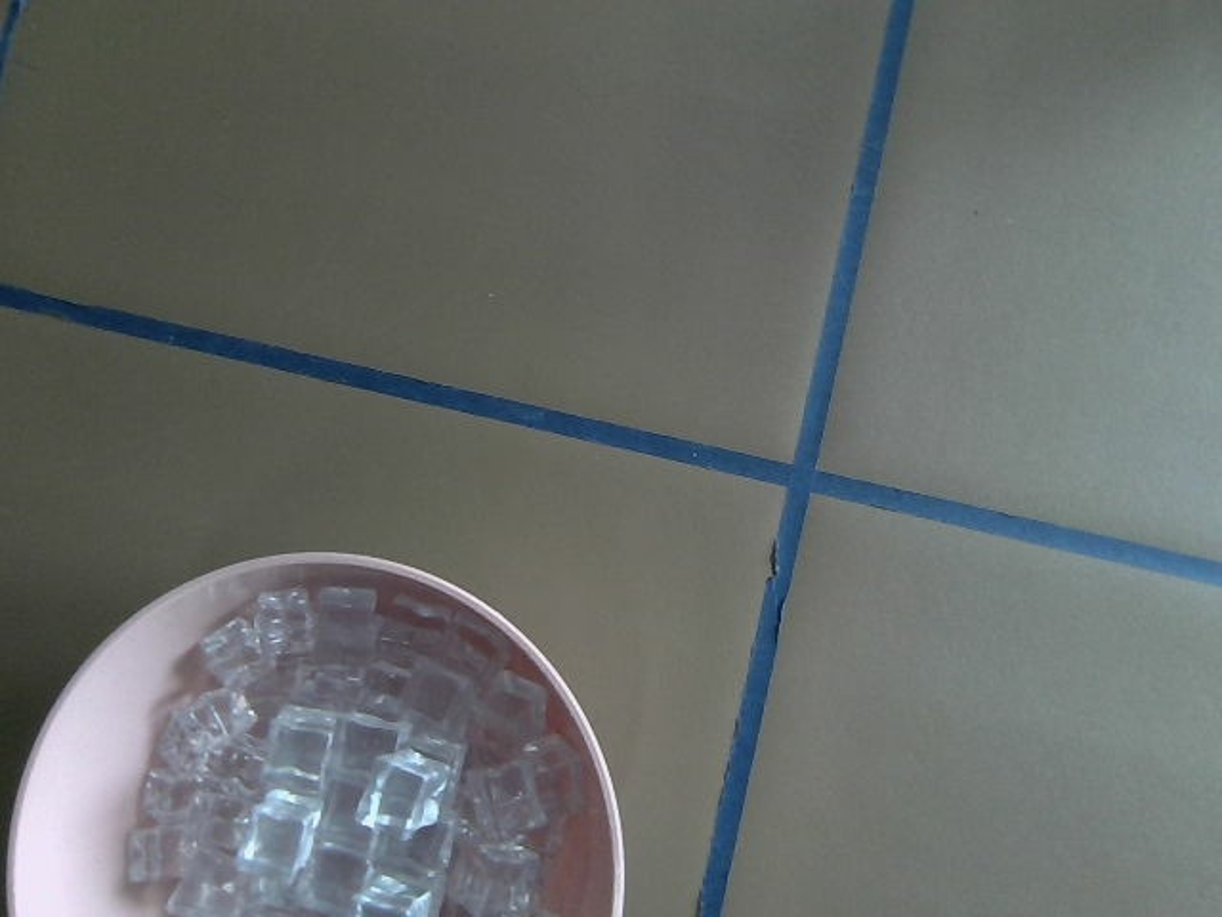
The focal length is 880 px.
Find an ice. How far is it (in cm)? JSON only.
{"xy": [281, 830], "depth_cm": 32.7}
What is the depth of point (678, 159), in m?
0.401
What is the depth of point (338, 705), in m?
0.332
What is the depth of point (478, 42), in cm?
41.0
